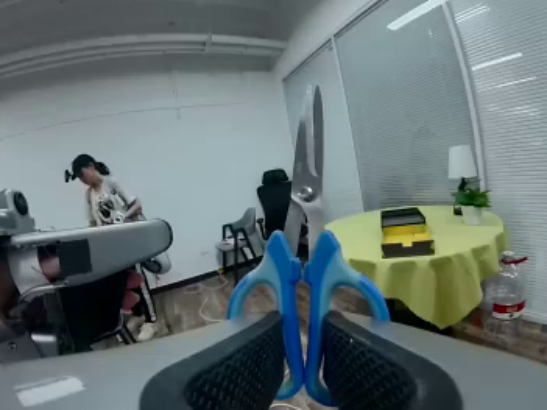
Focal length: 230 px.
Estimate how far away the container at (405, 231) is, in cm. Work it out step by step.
Actual span ≈ 21.5 cm
Edge pixels: (383, 233), (430, 231)
Span in pixels = √((430 − 383)² + (233 − 231)²) = 47 px
Depth = focal length × actual span / span in pixels = 230 × 21.5 / 47 = 105.2 cm
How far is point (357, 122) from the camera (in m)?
2.09
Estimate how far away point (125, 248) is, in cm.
13.0
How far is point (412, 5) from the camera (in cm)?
137.7
